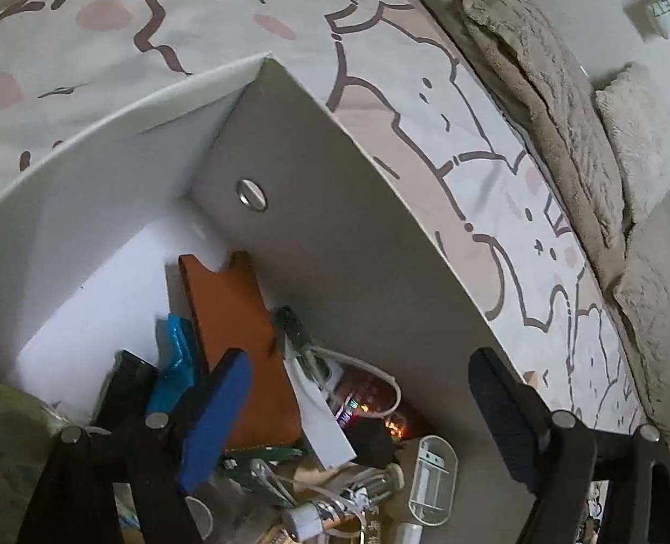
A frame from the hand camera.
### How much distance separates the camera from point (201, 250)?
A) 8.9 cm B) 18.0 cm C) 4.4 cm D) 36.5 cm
B) 18.0 cm

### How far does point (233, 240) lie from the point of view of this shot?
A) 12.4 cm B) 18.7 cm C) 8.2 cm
B) 18.7 cm

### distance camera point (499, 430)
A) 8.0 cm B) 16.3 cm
A) 8.0 cm

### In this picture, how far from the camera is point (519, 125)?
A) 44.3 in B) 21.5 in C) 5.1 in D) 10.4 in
B) 21.5 in

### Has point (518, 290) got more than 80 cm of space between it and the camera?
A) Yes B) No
B) No

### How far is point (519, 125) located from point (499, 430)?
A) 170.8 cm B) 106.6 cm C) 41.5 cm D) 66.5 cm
D) 66.5 cm

